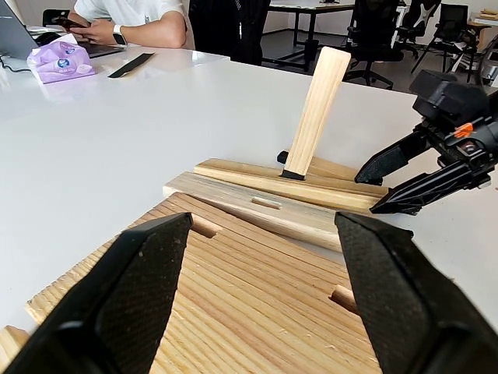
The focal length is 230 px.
Depth comparison of the purple packet at pixel column 61, row 60 and the board at pixel column 253, row 312: the farther is the purple packet.
At its longest, the purple packet at pixel column 61, row 60 measures roughly twelve centimetres.
